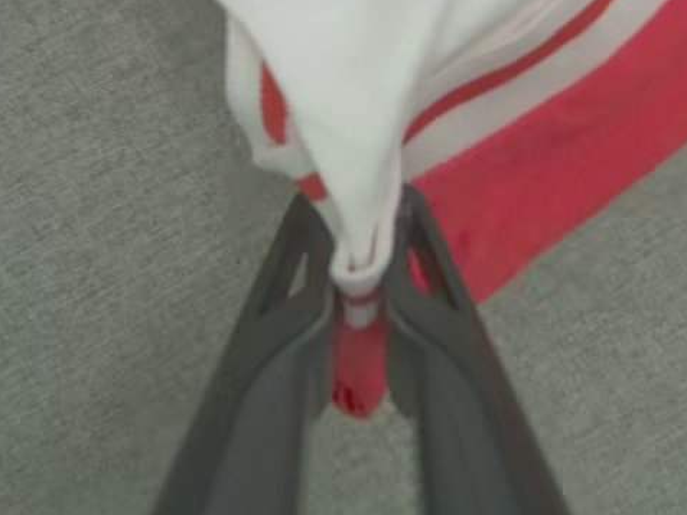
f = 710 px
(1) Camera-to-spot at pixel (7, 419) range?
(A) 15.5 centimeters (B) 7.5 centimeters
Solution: (A) 15.5 centimeters
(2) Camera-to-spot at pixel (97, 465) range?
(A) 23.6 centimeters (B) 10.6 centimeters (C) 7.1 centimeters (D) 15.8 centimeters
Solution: (D) 15.8 centimeters
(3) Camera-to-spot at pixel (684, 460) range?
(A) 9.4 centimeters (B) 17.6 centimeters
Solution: (B) 17.6 centimeters
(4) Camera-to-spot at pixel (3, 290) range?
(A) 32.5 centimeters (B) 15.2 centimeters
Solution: (B) 15.2 centimeters
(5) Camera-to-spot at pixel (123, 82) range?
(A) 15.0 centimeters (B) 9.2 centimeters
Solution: (A) 15.0 centimeters
